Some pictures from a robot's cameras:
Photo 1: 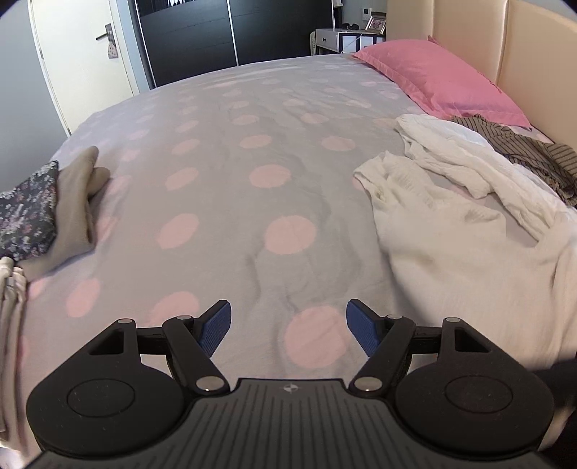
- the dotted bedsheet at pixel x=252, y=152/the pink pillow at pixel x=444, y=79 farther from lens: the pink pillow
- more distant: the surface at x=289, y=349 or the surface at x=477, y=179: the surface at x=477, y=179
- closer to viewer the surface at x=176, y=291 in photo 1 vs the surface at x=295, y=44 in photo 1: the surface at x=176, y=291 in photo 1
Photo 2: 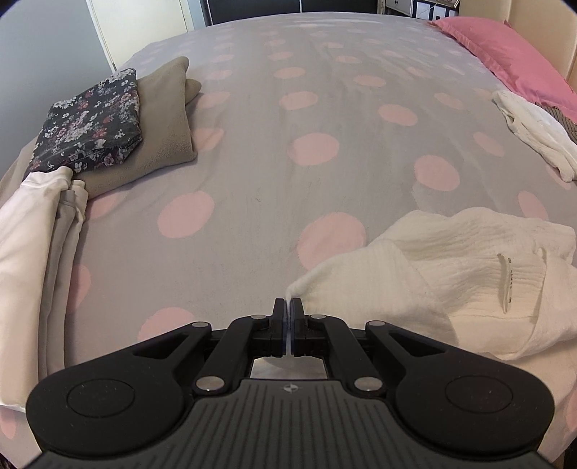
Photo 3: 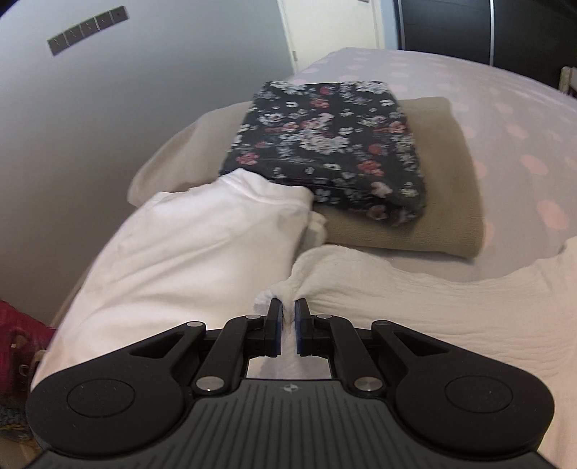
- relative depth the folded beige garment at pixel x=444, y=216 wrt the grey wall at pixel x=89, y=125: -0.611 meters
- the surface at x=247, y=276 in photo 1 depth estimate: 0.329 meters
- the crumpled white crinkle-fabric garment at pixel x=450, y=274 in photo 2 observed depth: 0.171 meters
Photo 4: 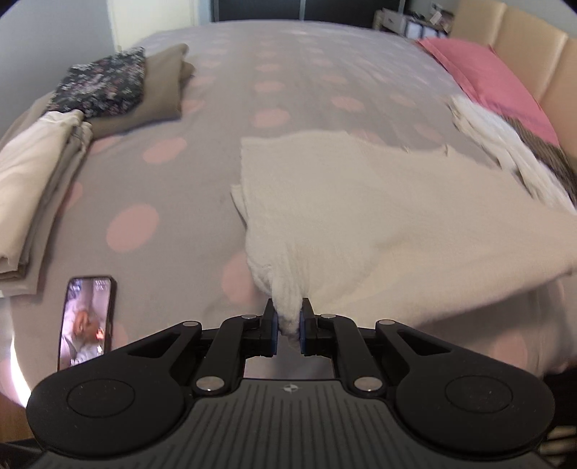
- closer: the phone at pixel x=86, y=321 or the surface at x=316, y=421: the surface at x=316, y=421
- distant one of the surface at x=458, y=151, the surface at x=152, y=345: the surface at x=458, y=151
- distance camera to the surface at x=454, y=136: 0.495 meters
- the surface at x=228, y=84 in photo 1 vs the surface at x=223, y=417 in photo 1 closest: the surface at x=223, y=417 in photo 1
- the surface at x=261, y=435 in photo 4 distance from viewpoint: 0.044 meters
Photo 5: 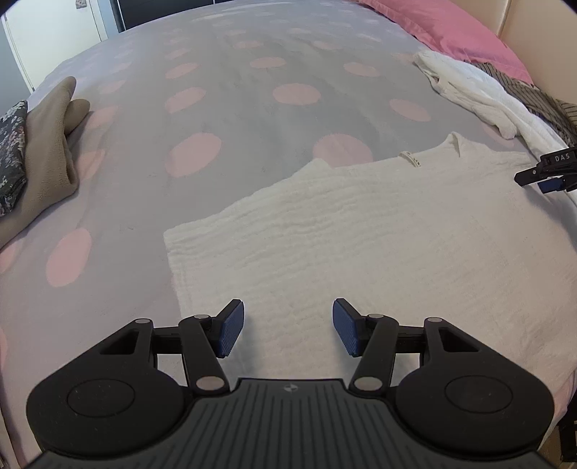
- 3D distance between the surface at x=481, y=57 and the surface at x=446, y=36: 0.131 meters
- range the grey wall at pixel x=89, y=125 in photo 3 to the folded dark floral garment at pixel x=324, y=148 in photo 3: 1.168 meters
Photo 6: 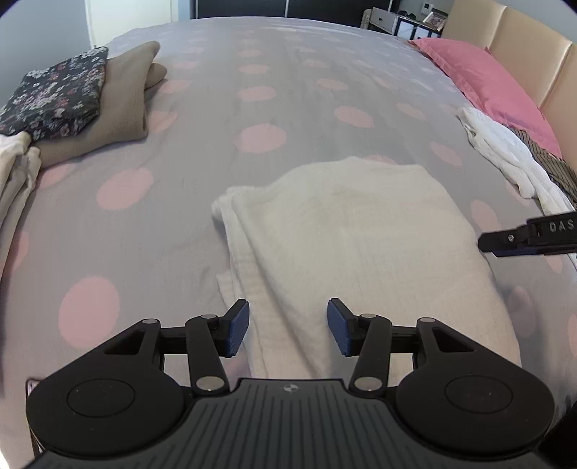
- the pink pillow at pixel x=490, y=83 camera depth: 0.645 meters
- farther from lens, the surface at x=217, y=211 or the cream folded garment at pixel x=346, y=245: the surface at x=217, y=211
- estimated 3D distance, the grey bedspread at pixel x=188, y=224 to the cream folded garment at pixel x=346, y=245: 0.153 meters
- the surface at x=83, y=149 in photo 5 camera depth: 0.313 meters
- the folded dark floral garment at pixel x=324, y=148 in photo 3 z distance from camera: 0.312 meters
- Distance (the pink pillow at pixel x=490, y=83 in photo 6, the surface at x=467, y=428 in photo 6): 1.107 meters
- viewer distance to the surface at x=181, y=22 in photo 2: 1.550 meters
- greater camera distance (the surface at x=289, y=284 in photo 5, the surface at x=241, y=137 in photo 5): the surface at x=241, y=137 in photo 5
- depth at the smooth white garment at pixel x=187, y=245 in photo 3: 0.245 meters
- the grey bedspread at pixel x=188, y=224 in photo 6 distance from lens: 0.253 meters
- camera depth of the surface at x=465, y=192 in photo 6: 0.353 meters
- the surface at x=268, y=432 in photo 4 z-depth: 0.045 meters
